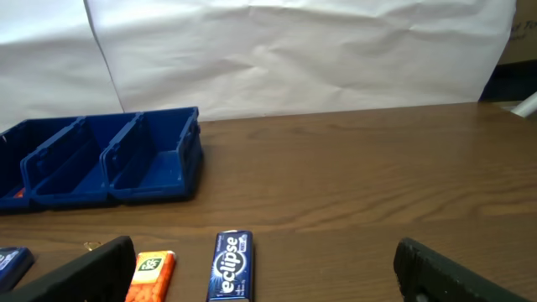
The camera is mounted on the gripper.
The blue mint box at [231, 264] is how far from the camera in centimetres? Digits only. -> 26.1
how far ahead along the gripper direction is the blue tray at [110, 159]
Answer in centimetres. Digits only. -> 22.9
In image terms, is the blue mint box at [231, 264] left of the end effector? Return a boolean. -> True
Looking at the image, how far left or right of the fingertips is the orange box at [151, 273] in centimetres? Digits only. Positive means right. -> -11.5
